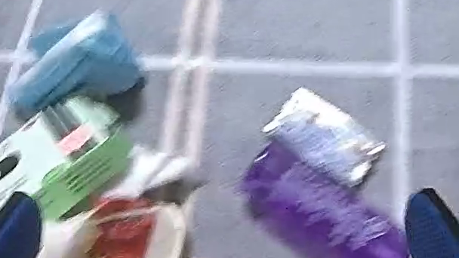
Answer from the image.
If y coordinates were measured upward from the bottom edge of the photo, which of the purple wrapper at (306, 210) or the light blue face mask at (88, 56) would have the larger y?
=> The light blue face mask.
If the light blue face mask at (88, 56) were turned to face toward the purple wrapper at (306, 210), which way would it face in the image, right or left?
=> Right.
Picture this frame reflected across its vertical center line. On which side of the light blue face mask at (88, 56), right or left, does the purple wrapper at (306, 210) land?
=> Left.
